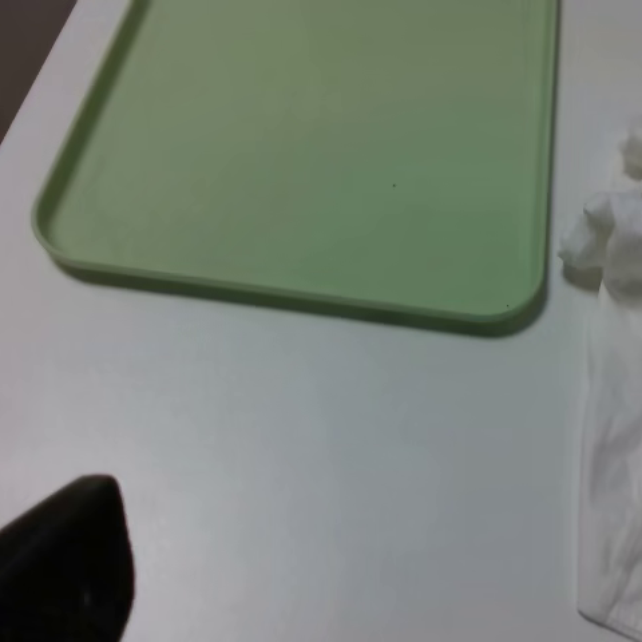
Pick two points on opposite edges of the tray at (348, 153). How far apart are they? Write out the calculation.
Physical span: about 27.2 cm
Opposite edges: (66, 142), (549, 163)
Apparent span = sqrt((549 - 66)^2 + (163 - 142)^2) = 483 px
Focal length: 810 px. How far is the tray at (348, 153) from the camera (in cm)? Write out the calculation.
Distance = focal length * physical span / apparent span = 810 * 27.2 / 483 = 45.6 cm
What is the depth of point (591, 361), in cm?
41.2
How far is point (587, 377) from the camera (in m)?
0.407
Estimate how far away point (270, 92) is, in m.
0.486
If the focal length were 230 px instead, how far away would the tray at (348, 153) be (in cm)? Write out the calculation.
Distance = focal length * physical span / apparent span = 230 * 27.2 / 483 = 13.0 cm
